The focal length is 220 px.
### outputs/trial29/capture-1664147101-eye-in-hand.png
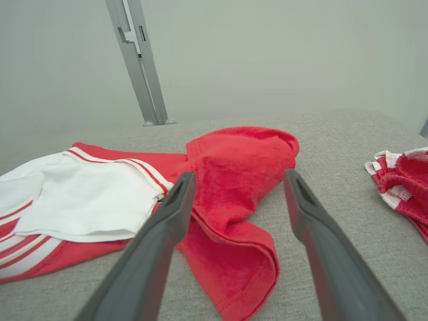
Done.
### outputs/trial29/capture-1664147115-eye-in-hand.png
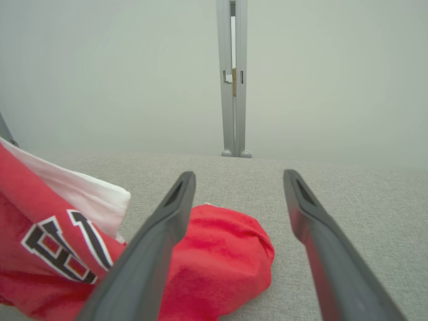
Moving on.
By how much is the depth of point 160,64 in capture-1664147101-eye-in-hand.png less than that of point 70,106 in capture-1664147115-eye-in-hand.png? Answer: 23.5 cm
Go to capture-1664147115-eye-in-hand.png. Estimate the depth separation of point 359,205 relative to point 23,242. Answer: 16.2 cm
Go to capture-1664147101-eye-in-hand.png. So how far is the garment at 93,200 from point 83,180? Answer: 2.8 cm
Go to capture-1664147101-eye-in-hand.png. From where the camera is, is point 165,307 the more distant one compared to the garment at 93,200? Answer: No
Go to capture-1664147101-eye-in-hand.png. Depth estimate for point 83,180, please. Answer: 23.8 cm
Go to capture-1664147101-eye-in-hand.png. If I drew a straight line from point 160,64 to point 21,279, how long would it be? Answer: 56.3 cm
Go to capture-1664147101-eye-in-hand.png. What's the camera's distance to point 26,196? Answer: 24.5 cm
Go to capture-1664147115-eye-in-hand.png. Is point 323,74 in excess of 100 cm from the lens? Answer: No
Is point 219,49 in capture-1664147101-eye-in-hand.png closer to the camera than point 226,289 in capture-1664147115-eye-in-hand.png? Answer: No
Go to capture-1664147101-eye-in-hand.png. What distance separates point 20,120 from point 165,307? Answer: 80.8 cm
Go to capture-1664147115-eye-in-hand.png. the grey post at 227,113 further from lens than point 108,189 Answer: Yes
